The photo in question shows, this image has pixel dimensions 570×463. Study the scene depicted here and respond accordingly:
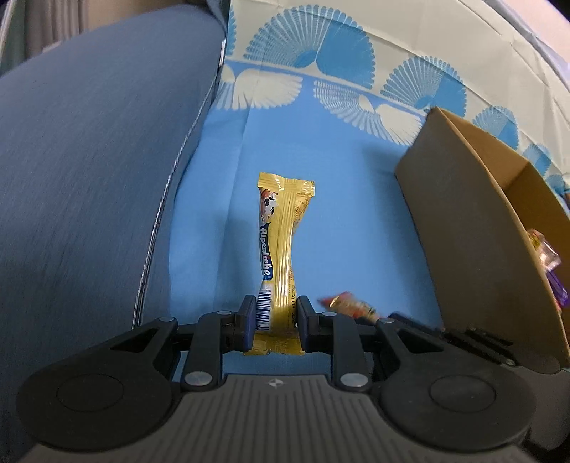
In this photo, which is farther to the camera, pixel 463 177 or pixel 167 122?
pixel 463 177

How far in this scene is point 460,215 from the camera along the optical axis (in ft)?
0.777

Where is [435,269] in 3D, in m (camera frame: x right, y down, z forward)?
(0.185, 0.037, 0.270)

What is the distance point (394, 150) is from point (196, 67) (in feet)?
1.171

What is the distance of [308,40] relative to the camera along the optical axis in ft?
1.387

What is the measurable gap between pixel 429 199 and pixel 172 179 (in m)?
0.301

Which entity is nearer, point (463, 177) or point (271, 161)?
point (463, 177)

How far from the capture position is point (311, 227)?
0.923ft

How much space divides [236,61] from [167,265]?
1.454 ft

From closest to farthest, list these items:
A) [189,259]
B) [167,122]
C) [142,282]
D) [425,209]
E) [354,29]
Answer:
[142,282] → [167,122] → [189,259] → [425,209] → [354,29]

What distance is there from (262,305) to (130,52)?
0.223 m

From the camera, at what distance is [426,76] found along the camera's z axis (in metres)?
0.468

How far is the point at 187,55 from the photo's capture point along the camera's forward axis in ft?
0.760

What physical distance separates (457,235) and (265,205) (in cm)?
21.5

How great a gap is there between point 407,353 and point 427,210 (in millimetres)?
285

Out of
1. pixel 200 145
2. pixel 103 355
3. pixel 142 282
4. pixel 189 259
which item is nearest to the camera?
pixel 103 355

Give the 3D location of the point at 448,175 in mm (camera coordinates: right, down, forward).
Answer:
(200, -74, 259)

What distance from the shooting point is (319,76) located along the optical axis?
480mm

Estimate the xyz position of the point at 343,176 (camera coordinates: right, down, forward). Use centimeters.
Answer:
(8.9, -8.5, 34.9)

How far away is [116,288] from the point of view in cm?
12.7

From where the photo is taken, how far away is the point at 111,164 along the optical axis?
12.0 centimetres

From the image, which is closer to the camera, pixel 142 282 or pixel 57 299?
pixel 57 299

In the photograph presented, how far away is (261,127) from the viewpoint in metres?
0.381
